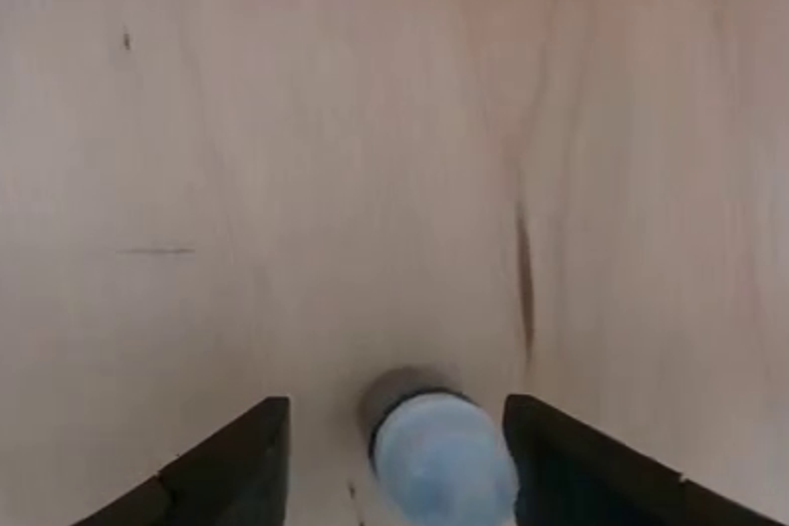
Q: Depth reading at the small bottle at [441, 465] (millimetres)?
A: 84
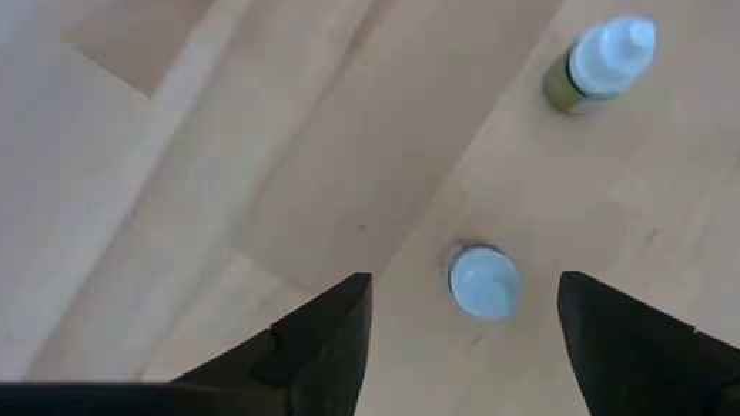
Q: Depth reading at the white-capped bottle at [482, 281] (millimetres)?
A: 121
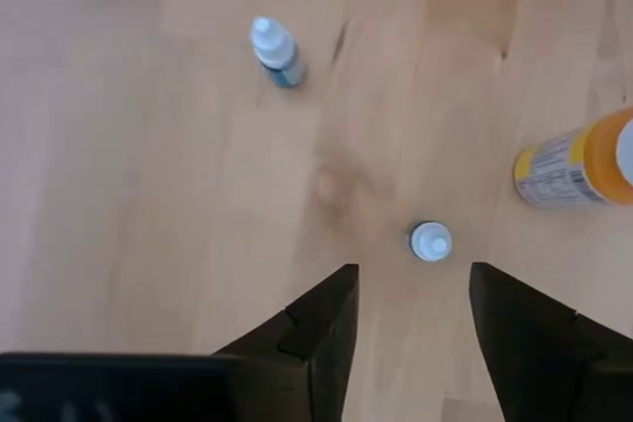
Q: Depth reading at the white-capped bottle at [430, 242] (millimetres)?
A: 171
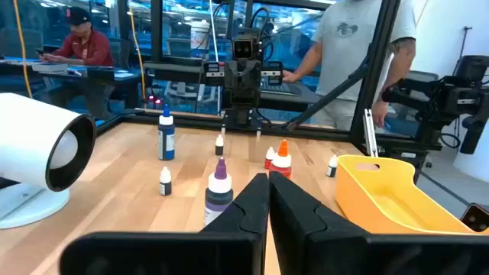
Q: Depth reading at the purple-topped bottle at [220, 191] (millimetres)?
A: 292
